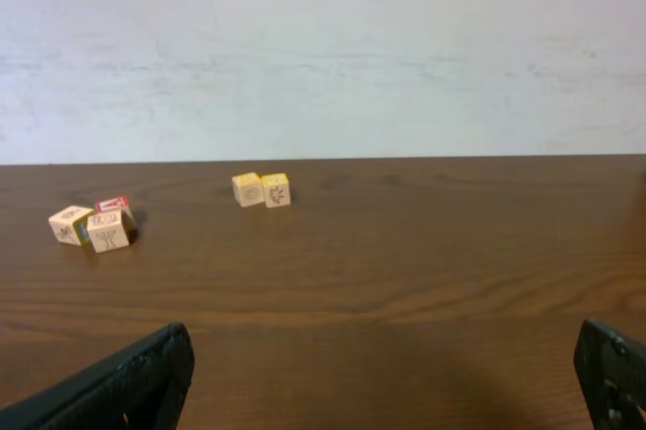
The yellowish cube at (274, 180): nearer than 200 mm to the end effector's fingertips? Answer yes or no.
no
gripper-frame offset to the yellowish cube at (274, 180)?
left by 123 mm, down by 86 mm, forward by 365 mm
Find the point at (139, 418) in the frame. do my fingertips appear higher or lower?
higher
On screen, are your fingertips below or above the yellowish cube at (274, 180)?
below
